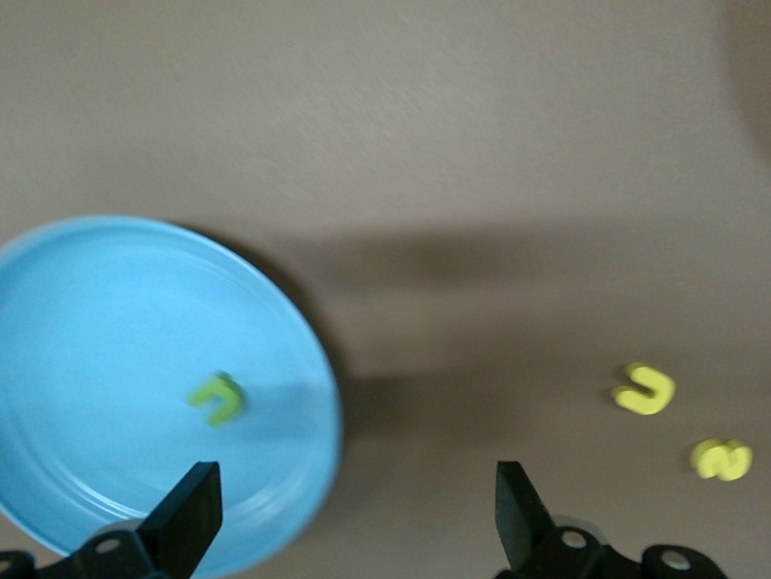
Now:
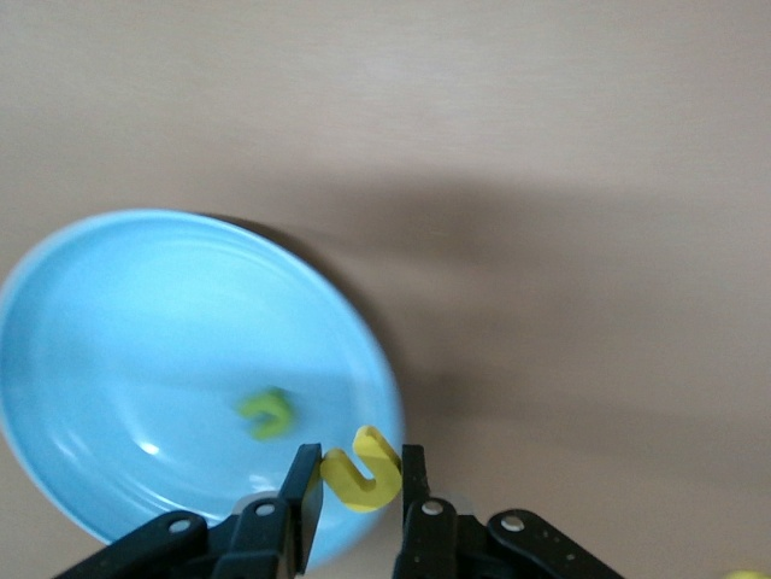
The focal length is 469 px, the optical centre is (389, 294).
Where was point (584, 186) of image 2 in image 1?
[443, 118]
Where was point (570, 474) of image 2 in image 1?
[519, 390]
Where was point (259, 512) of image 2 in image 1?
on the gripper
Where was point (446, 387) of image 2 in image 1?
[380, 335]
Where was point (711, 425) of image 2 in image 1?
[628, 307]
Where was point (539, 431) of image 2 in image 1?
[476, 355]
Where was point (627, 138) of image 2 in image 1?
[464, 68]
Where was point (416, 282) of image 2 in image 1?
[324, 243]
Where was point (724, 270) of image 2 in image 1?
[587, 161]
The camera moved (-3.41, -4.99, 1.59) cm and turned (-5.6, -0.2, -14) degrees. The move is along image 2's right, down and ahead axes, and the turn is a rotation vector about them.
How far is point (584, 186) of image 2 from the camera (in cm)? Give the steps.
Same point in image 1: (443, 118)
Lens distortion: small
Corrected for the turn = (443, 118) rotated by (5.6, 0.2, 14) degrees = (495, 84)
Shift in y = 84 - 186 = -102 px
Pixels from centre = 84 - 294 = -210 px
Depth = (focal length * move down - pixels from centre * move ahead) / shift = (469 * (-4.99) - (-210) * 1.59) / (-102) = (-2340.31 - (-333.9)) / (-102) = -2006.41 / (-102) = 19.7 cm
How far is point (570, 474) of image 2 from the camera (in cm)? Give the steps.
Same point in image 1: (519, 390)
Lens distortion: small
Corrected for the turn = (519, 390) rotated by (5.6, 0.2, 14) degrees = (497, 372)
Shift in y = 372 - 474 = -102 px
Pixels from centre = 372 - 294 = 78 px
Depth = (focal length * move down - pixels from centre * move ahead) / shift = (469 * (-4.99) - 78 * 1.59) / (-102) = (-2340.31 - 124.02) / (-102) = -2464.33 / (-102) = 24.2 cm
